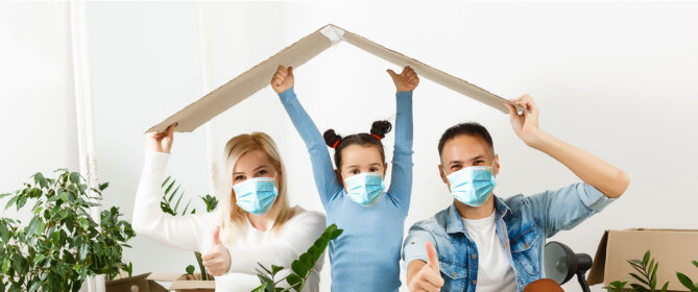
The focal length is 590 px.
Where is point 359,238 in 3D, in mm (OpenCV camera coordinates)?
(31, 275, 1757)

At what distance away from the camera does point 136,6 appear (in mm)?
2639

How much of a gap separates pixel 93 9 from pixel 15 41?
321mm

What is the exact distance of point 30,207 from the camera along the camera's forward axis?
7.63ft

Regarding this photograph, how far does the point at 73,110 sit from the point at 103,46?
11.6 inches

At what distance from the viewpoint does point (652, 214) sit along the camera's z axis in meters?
1.87

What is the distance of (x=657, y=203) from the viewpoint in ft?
6.11

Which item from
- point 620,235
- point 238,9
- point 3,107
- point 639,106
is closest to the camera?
point 620,235

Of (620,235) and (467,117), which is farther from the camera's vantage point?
(467,117)

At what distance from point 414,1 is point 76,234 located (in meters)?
1.56

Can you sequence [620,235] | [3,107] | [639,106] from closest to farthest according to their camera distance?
[620,235] → [639,106] → [3,107]

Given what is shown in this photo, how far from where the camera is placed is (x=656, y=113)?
73.1 inches

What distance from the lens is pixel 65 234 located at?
6.53ft

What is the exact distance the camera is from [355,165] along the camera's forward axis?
178 cm

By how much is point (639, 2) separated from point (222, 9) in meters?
1.96

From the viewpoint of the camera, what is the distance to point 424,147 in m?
2.44

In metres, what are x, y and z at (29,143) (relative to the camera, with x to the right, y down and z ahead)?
(-1.27, -0.01, 2.35)

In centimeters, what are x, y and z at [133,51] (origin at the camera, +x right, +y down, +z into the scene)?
(-96, -42, 261)

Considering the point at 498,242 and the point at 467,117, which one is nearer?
the point at 498,242

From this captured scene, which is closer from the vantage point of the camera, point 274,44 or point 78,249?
point 78,249

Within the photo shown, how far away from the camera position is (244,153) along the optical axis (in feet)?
5.86

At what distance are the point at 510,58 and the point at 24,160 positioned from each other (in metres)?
1.92

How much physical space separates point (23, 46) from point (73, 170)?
53 centimetres
